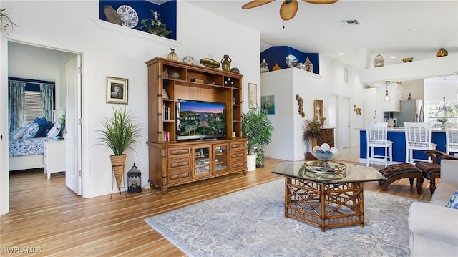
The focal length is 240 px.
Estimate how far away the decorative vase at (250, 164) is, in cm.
526.6
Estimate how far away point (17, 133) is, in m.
5.297
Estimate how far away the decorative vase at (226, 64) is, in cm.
480.1
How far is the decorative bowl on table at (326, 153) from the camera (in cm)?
292.0
